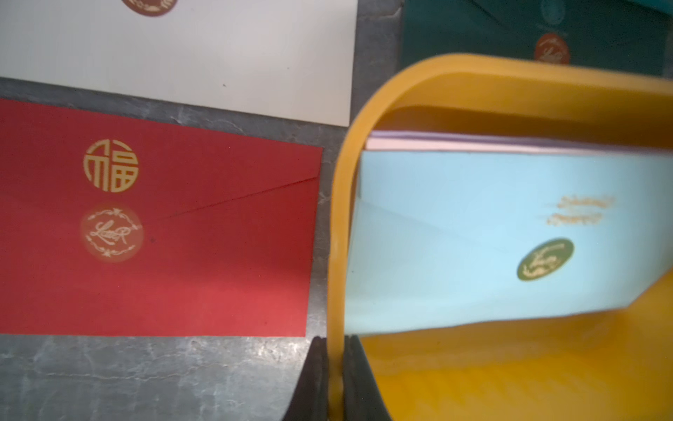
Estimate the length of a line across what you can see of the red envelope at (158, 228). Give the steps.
Actual size ≈ 10.9 cm
Edge pixels: (156, 335), (160, 123)
Size in the image = √((160 - 156)² + (335 - 123)²) = 212 px
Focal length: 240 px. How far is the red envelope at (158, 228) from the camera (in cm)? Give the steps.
Depth = focal length × actual size / size in the image = 240 × 10.9 / 212 = 12.3 cm
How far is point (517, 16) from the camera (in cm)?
15.7
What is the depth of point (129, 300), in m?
0.13
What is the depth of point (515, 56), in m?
0.16
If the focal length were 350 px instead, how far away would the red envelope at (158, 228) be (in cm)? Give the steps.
Depth = focal length × actual size / size in the image = 350 × 10.9 / 212 = 18.0 cm
